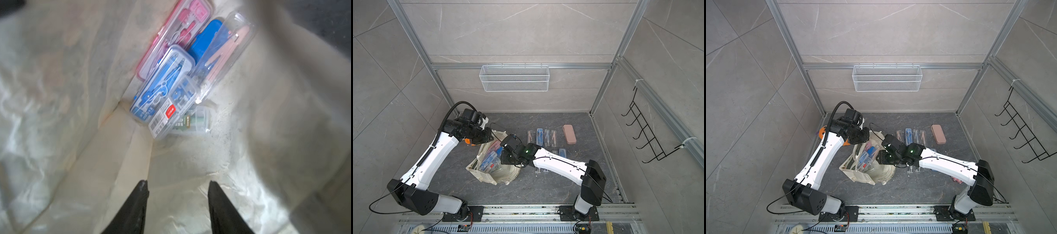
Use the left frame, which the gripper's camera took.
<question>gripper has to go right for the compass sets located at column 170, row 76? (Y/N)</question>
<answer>N</answer>
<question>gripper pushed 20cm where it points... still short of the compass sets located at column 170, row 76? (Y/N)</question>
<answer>N</answer>
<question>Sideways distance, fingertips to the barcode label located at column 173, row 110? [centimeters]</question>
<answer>left: 1.5cm</answer>
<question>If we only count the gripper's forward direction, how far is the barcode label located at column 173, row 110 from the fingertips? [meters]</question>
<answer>0.146m</answer>
